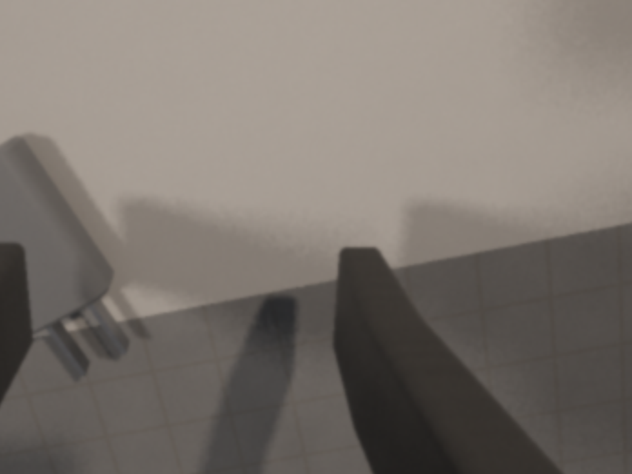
What's the distance from my viewpoint to point x=629, y=445? [millimeters] Just the number.
Answer:
230
I wonder if point x=175, y=4 is further away from the camera than point x=55, y=422.
Answer:
No
Give me the depth of the charger at x=35, y=220. [millimeters] Just the number.
Answer:
168
From the camera, how far is point x=289, y=68? [millimeters] Just the number.
Answer:
179
what is distance of point x=37, y=353 to the camera
[millimeters] Just the number.
Answer:
198
Looking at this photo, what's the depth of point x=100, y=117? [millimeters] Just the number.
Answer:
177
Tell me how far into the scene point x=505, y=118 sits, measured from the camera. [millimeters] Just the number.
Answer:
190
